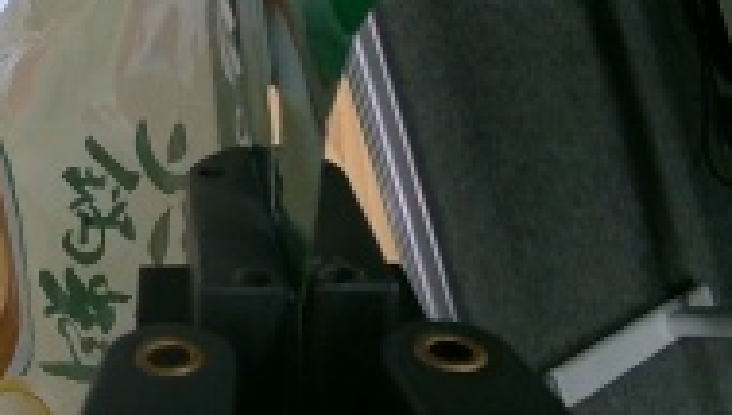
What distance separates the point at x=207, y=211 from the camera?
Looking through the camera, the point at x=207, y=211 is about 0.092 m away.
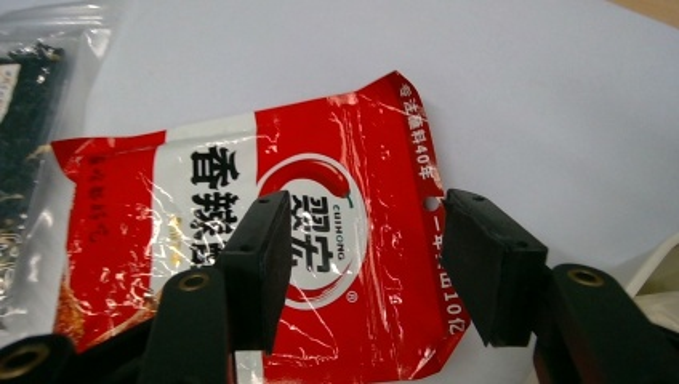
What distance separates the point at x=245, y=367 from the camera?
Looking through the camera, the point at x=245, y=367 is about 0.169 m away.
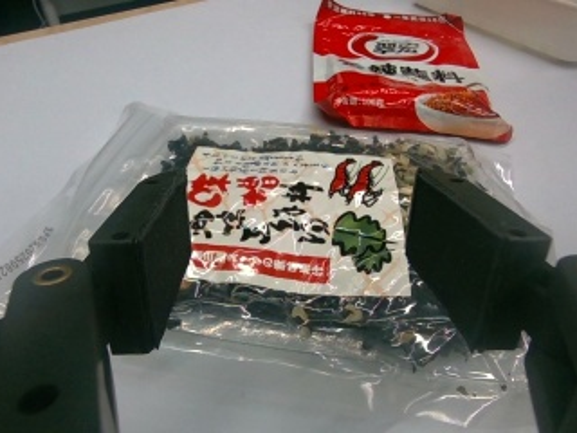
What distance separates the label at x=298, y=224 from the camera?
Looking through the camera, the label at x=298, y=224 is about 0.196 m away.
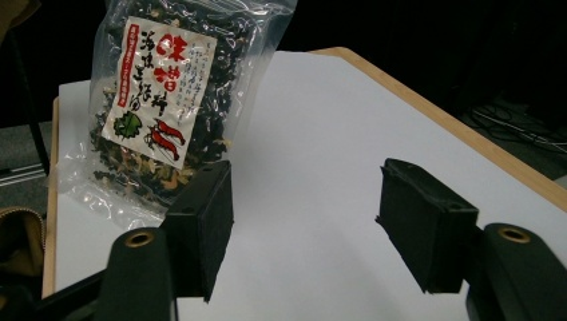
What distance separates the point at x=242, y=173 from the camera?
Looking through the camera, the point at x=242, y=173 is about 0.343 m away.
